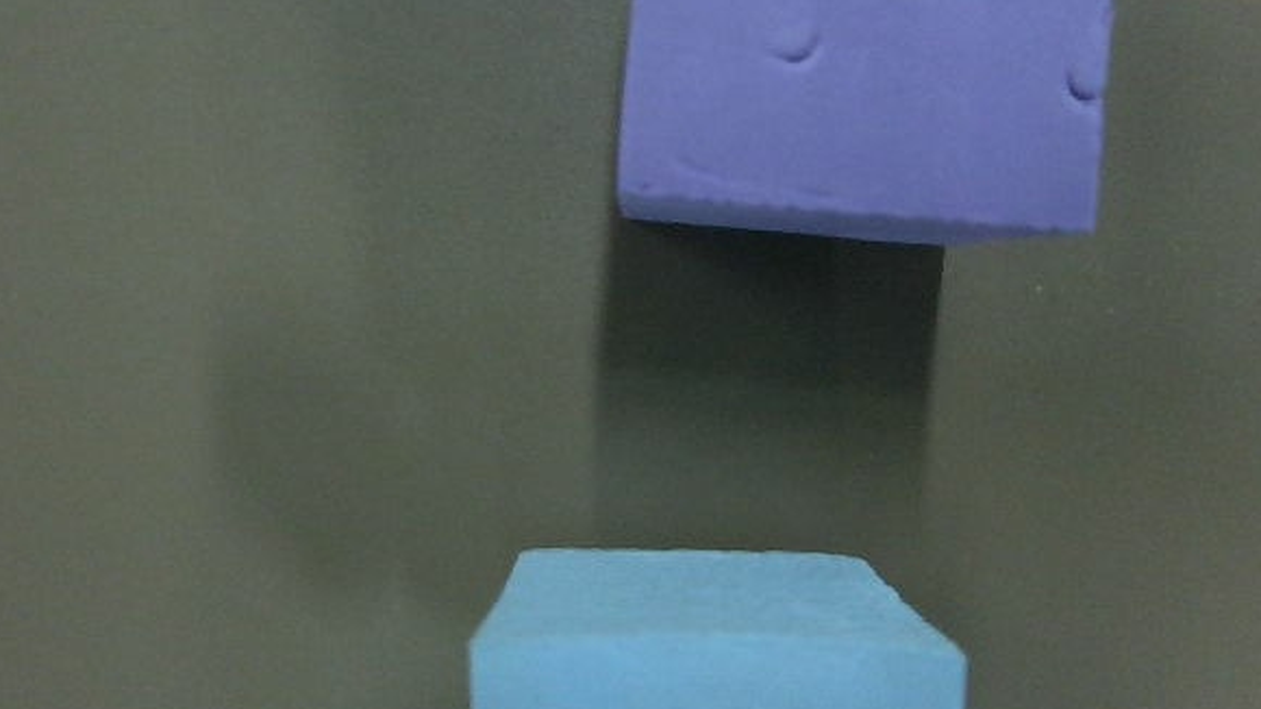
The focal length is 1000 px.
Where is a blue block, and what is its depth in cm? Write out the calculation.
Location: (714, 675)
Edge pixels: (470, 679), (966, 679)
Size in the image = 966 - 470 = 496 px
Physical size ≈ 5.8 cm
Depth = focal length · physical size / size in the image = 1000 · 5.8 / 496 = 11.7 cm
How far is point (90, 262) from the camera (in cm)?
19.0
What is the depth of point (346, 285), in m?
0.189
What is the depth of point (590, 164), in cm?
18.8
